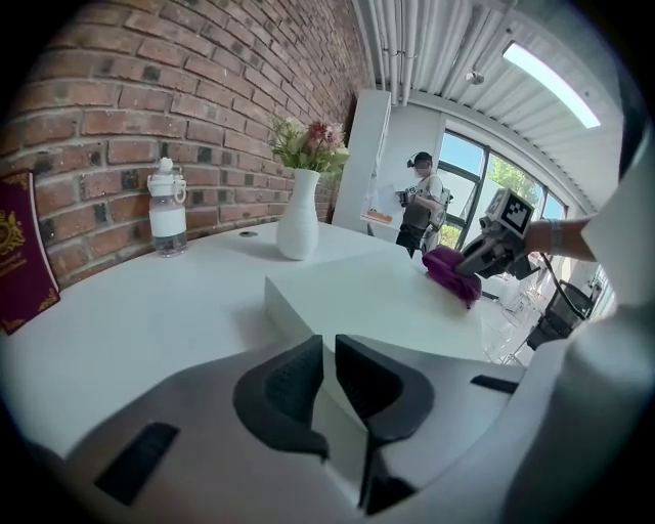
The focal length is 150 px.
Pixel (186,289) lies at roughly 20 centimetres from the camera.
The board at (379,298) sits 17 centimetres from the camera.
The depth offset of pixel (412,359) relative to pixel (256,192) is -48 centimetres.
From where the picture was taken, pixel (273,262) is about 34 centimetres away.
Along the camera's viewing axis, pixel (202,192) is 34 centimetres out.
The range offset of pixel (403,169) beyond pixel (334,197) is 56 centimetres.
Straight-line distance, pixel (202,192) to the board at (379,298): 50 centimetres.
